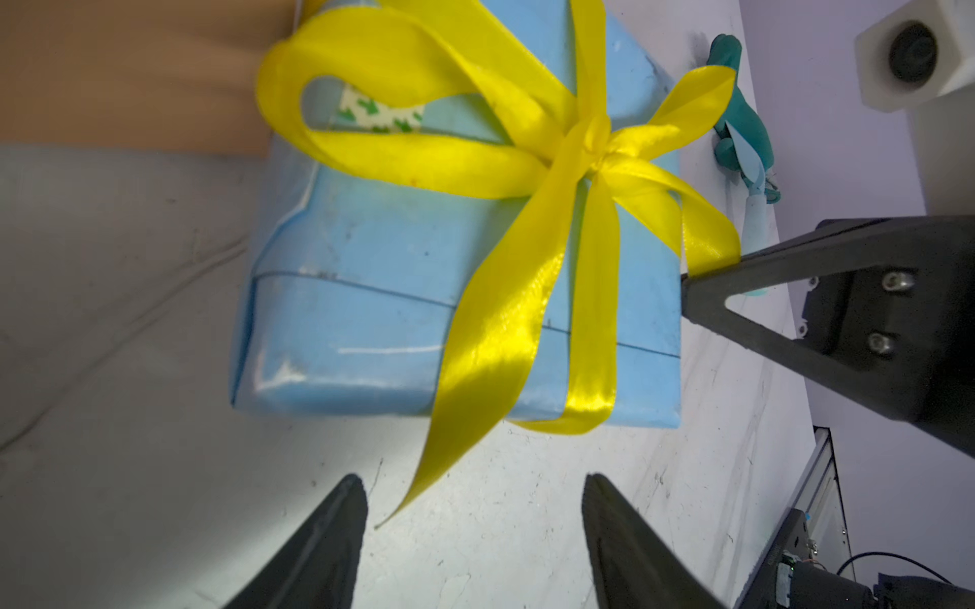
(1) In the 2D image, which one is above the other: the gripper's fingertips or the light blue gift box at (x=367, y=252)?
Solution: the light blue gift box at (x=367, y=252)
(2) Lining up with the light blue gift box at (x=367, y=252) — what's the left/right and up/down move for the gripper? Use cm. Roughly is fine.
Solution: 2cm to the left, 6cm up
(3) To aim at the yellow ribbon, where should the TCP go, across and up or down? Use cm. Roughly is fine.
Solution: 1cm to the left, 10cm up
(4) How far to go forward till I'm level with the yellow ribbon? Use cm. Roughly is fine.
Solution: 3cm
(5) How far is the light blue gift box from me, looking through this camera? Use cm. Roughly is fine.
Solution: 7cm
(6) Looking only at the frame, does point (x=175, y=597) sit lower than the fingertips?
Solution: yes
